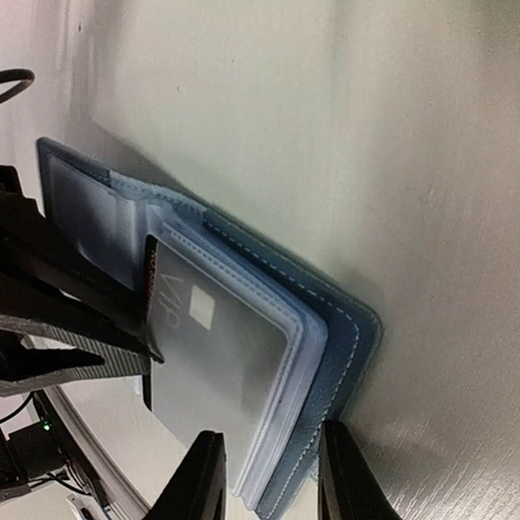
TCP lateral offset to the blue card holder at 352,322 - 1.9 cm right
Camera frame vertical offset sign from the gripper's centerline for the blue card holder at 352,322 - Up
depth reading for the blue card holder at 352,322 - 7.8 cm
